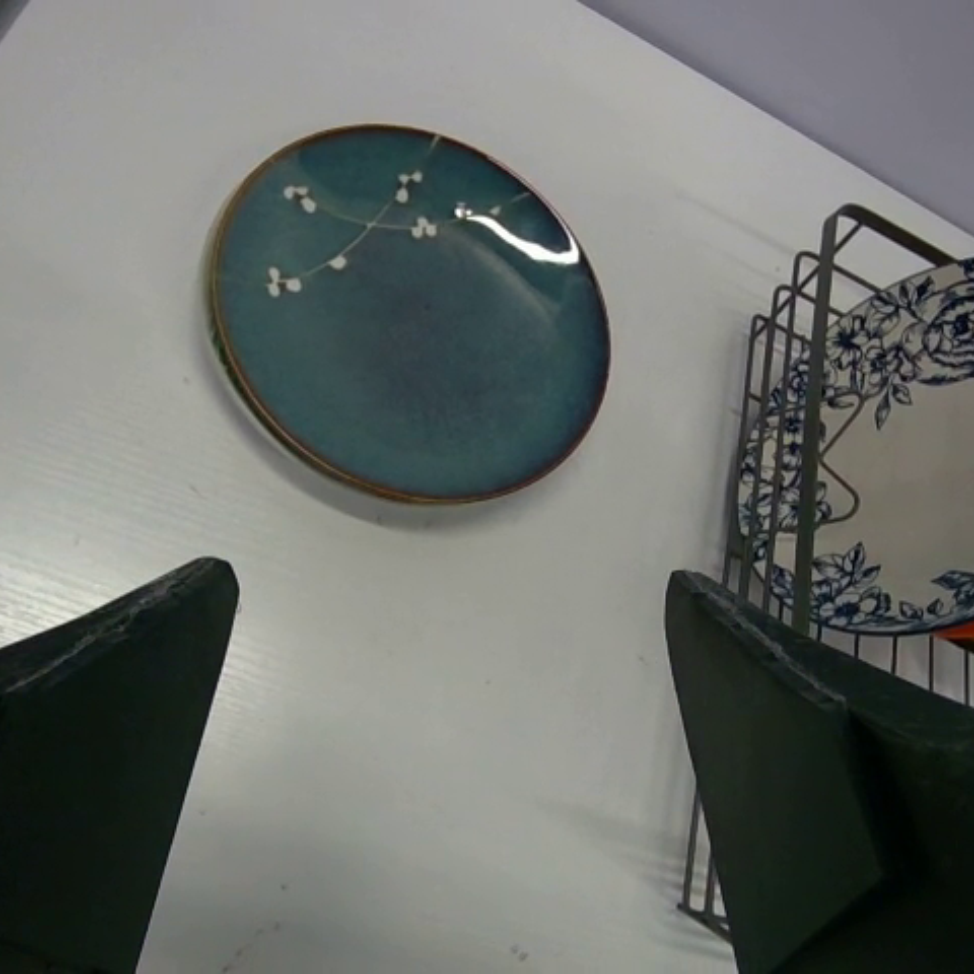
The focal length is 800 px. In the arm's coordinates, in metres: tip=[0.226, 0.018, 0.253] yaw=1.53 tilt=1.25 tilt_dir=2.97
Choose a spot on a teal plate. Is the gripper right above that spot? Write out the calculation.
Teal plate: pixel (412, 309)
Spot straight below the gripper: (261, 695)
Offset right in the image: about 0.057 m
Offset up in the image: about 0.202 m
Image right, in the arm's axes = (cos(yaw), sin(yaw)) = (cos(1.53), sin(1.53)) = (0.041, 0.999)
Image up, in the arm's axes = (-sin(yaw), cos(yaw)) = (-0.999, 0.041)
Move = offset right * image right + offset up * image up = 0.057 * (0.041, 0.999) + 0.202 * (-0.999, 0.041) = (-0.199, 0.065) m
Target = tip + move = (0.226, 0.018) + (-0.199, 0.065) = (0.027, 0.083) m
Length of the move = sqrt((-0.199)^2 + 0.065^2) = 0.209 m
Lined up (within 0.02 m)? 0.209 >= 0.02, so no
